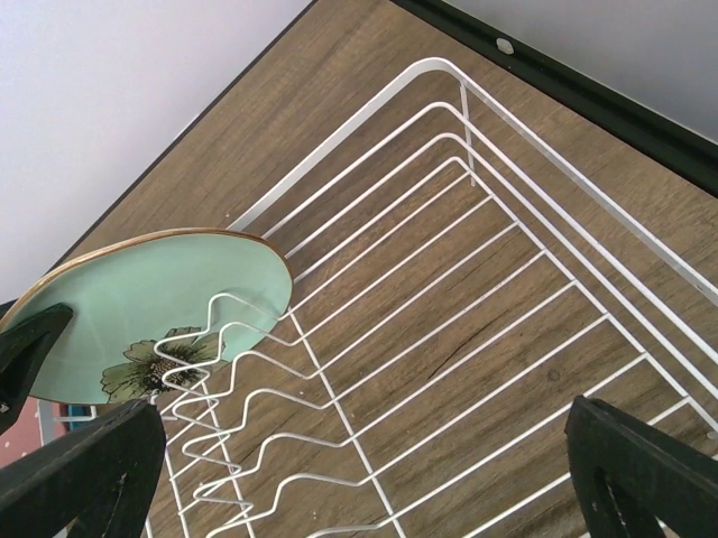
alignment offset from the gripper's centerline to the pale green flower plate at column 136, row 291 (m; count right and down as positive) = [-0.15, 0.06]
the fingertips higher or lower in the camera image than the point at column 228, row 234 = lower
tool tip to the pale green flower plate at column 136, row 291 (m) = 0.24
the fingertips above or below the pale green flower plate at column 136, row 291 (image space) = below
